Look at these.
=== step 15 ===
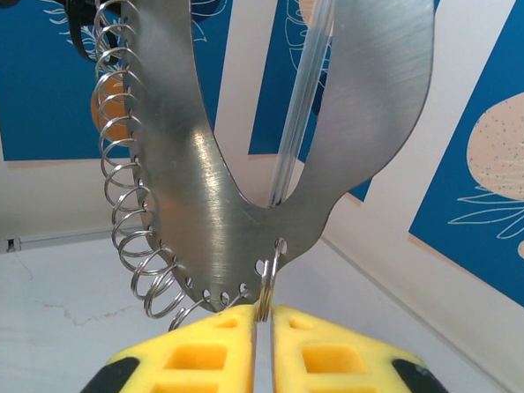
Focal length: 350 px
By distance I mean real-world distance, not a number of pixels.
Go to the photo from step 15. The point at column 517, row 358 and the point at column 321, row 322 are 66.9 cm apart.
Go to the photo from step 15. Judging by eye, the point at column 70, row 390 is 41.2 cm from the camera.
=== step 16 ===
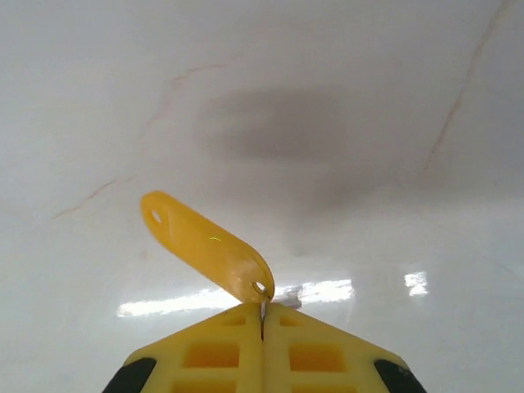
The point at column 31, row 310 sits 16.9 cm from the camera.
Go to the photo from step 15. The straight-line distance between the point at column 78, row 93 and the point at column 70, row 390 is 48.6 cm.
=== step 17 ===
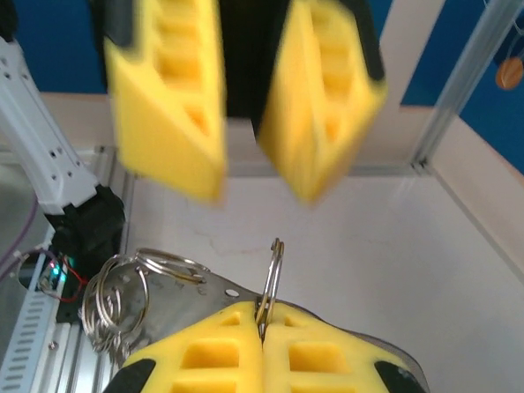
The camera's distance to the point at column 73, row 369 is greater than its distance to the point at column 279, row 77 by 31.5 cm.
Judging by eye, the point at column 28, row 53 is 59.7 cm from the camera.
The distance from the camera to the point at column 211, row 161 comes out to 7.3 cm.
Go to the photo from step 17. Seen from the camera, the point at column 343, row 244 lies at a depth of 65.0 cm.
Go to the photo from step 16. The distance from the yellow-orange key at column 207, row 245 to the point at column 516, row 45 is 13.1 cm.
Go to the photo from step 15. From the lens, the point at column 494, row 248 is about 57.5 cm away.
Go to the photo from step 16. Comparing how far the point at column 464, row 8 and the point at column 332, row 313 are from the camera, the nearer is the point at column 464, row 8.
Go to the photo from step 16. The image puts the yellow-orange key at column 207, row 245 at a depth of 12.5 cm.
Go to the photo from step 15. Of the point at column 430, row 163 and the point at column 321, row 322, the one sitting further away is the point at column 430, row 163.
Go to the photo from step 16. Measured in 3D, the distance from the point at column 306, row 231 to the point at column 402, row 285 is 4.6 cm.
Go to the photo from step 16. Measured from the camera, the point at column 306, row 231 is 14.4 cm away.
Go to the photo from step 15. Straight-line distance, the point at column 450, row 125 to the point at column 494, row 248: 22.7 cm.
